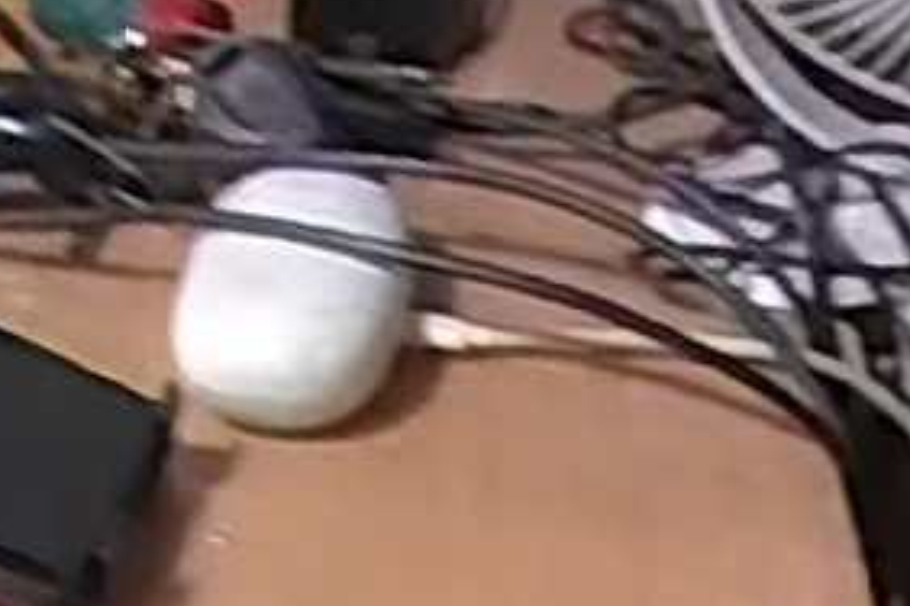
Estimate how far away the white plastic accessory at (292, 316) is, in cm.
52.5
